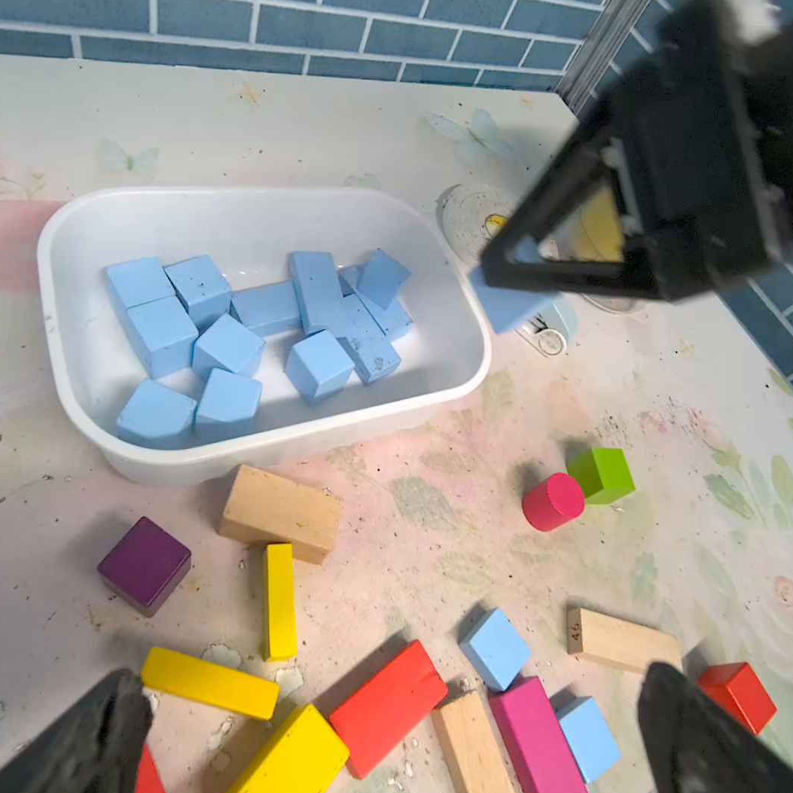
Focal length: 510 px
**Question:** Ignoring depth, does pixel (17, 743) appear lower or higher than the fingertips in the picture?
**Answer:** Pixel (17, 743) is lower in the picture.

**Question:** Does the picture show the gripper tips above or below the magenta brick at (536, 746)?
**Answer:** In the picture, the gripper tips are above the magenta brick at (536, 746).

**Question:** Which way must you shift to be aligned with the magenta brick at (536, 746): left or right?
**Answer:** Right, I think.

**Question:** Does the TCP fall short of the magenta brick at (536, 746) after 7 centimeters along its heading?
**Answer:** Yes

